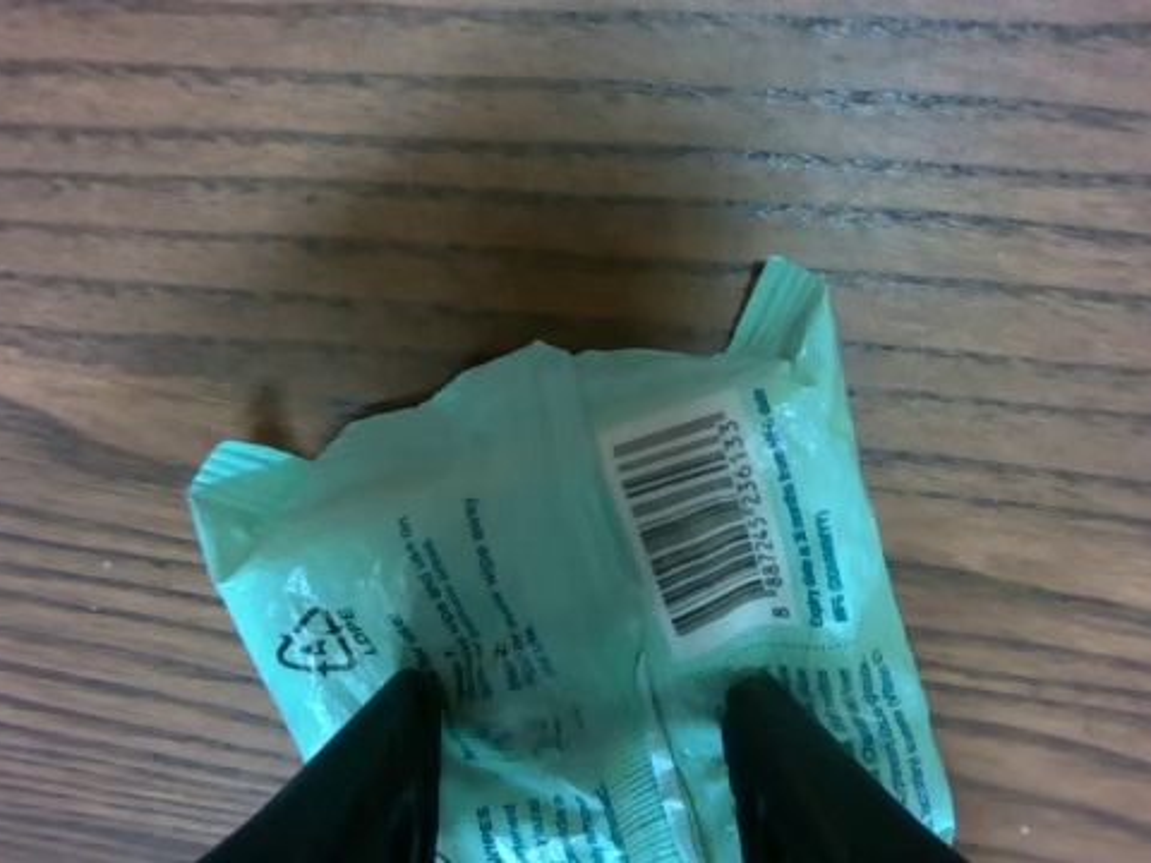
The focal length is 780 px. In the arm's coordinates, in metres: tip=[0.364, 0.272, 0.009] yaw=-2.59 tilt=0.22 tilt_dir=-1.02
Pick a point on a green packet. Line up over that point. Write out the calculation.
Green packet: at (579, 538)
Where the gripper would land: (605, 713)
Error right in the picture ≈ -0.003 m
Error up in the picture ≈ 0.024 m
Picture right, in the arm's axes = (cos(yaw), sin(yaw)) = (cos(-2.59), sin(-2.59)) = (-0.852, -0.524)
Picture up, in the arm's axes = (-sin(yaw), cos(yaw)) = (0.524, -0.852)
Move = error right * picture right + error up * picture up = -0.003 * (-0.852, -0.524) + 0.024 * (0.524, -0.852) = (0.015, -0.019) m
Target = tip + move = (0.364, 0.272) + (0.015, -0.019) = (0.379, 0.253) m
Distance to move = sqrt(0.015^2 + (-0.019)^2) = 0.024 m
Lined up already (within 0.02 m)? 0.024 >= 0.02, so no
